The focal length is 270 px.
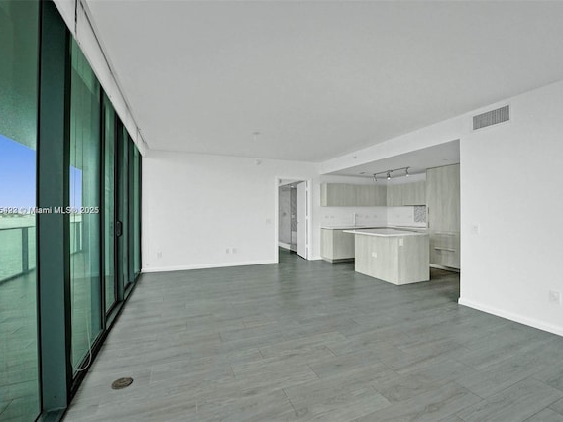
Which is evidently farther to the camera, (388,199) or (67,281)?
(388,199)

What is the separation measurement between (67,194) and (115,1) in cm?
128

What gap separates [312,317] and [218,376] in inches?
58.2

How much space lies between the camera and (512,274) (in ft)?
10.5

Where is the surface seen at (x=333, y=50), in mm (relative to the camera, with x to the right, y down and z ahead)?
(442, -1355, 2288)

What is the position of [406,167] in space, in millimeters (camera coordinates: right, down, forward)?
(2877, -985, 6168)

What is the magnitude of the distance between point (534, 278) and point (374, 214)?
5.23 meters

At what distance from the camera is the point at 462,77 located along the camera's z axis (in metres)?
2.73

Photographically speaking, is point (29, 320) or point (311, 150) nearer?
point (29, 320)

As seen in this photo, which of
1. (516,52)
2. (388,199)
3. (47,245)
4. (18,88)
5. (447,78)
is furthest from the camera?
(388,199)

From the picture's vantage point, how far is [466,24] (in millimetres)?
1943

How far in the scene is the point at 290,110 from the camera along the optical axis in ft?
12.0

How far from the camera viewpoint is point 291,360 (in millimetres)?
2381

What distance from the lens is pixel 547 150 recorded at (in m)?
2.88

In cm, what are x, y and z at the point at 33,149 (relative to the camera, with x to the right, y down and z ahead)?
(-140, -35, 159)

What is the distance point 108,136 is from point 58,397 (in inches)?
99.9

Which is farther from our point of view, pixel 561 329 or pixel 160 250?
pixel 160 250

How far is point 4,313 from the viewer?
132cm

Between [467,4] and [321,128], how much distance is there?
9.01ft

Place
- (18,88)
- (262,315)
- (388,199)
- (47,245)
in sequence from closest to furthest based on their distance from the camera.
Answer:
1. (18,88)
2. (47,245)
3. (262,315)
4. (388,199)

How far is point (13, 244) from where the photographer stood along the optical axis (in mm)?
1404

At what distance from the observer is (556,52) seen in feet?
7.49

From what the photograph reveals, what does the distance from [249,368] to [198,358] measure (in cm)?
50
